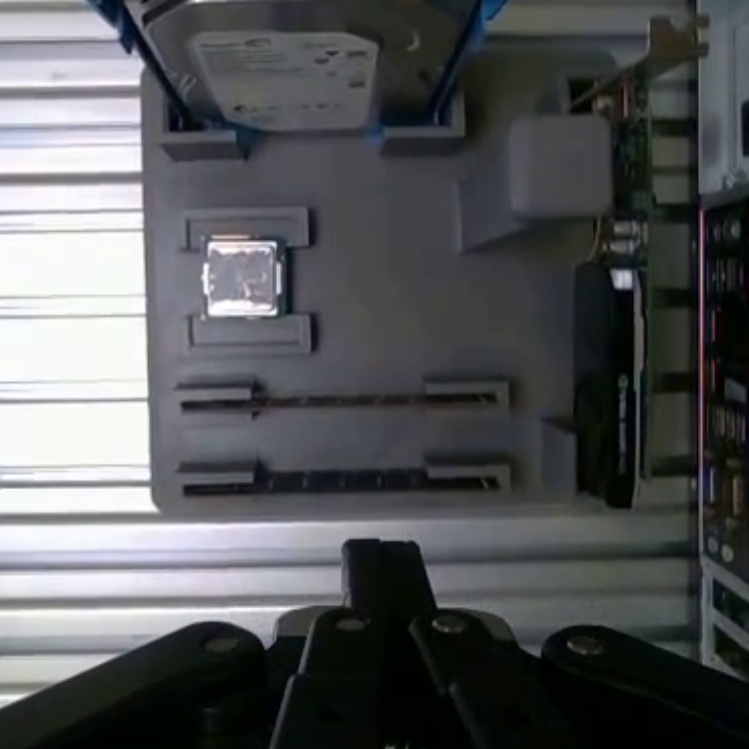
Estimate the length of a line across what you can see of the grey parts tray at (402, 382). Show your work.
Real size: about 16.7 cm
Edge pixels: (363, 138), (375, 507)
Size in the image = sqrt((375 - 363)^2 + (507 - 138)^2) = 369 px
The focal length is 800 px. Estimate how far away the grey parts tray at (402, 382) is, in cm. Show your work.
Distance = focal length * real size / size in the image = 800 * 16.7 / 369 = 36.2 cm
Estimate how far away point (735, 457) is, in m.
0.33
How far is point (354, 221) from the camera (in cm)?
35.9
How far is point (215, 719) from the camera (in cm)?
10.0
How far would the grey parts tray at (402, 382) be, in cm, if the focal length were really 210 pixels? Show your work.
Distance = focal length * real size / size in the image = 210 * 16.7 / 369 = 9.5 cm
